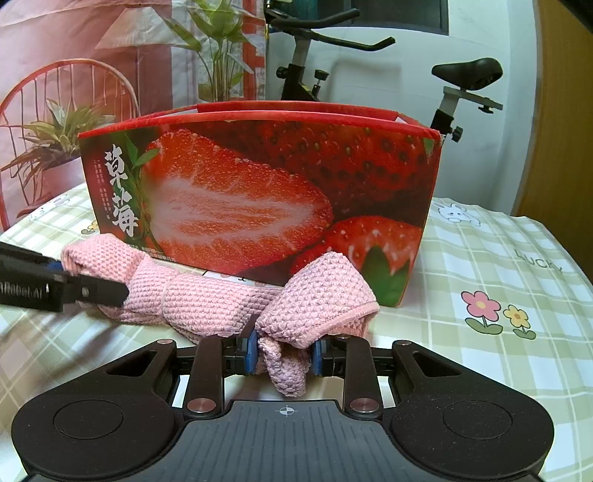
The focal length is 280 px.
- spatial distance the checked tablecloth located at x=519, y=260 to the rolled pink knitted cloth located at x=208, y=297: 344 millimeters
- spatial distance the spot at pixel x=159, y=327 to the red cardboard strawberry box located at x=259, y=193: 116 millimeters
- spatial distance the spot at pixel x=358, y=382 to the spot at pixel x=224, y=224: 157 millimeters
- spatial distance the spot at pixel x=218, y=40 to the spot at pixel x=377, y=135: 843 millimeters
- spatial distance the spot at pixel x=462, y=177 to the spot at pixel x=128, y=91: 1225 millimeters
- camera depth of the rolled pink knitted cloth located at x=208, y=297: 150 millimeters
- distance from camera to the checked tablecloth located at x=519, y=260: 247 millimeters
- the spot at pixel x=358, y=382 z-depth: 66 millimeters
